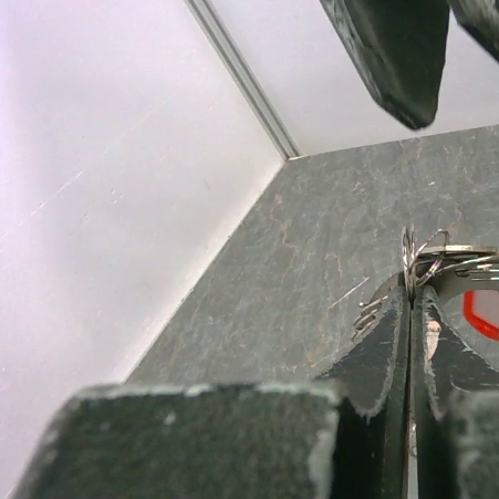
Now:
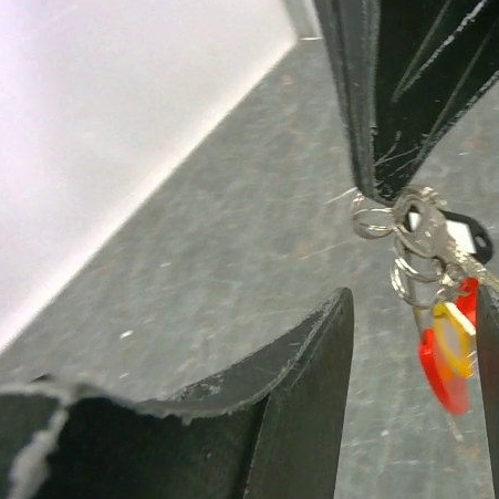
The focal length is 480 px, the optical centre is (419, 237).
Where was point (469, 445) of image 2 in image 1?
out of view
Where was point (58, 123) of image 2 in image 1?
[73, 277]
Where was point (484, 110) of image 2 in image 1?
[462, 195]
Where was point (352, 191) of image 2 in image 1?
[353, 292]
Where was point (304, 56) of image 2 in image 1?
[292, 175]
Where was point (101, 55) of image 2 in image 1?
[108, 209]
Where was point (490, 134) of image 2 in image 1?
[471, 216]
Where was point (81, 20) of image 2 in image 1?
[89, 182]
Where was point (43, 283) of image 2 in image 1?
hidden
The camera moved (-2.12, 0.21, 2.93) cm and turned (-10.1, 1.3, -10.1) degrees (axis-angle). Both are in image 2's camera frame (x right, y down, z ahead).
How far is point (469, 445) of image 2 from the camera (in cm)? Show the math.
Same point in image 1: out of view, so can't triangulate
Estimated depth ~ 39.1 cm
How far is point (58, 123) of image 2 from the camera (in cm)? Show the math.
Same point in image 1: (73, 277)
Lens distortion: too large to triangulate
Estimated depth ~ 60.7 cm
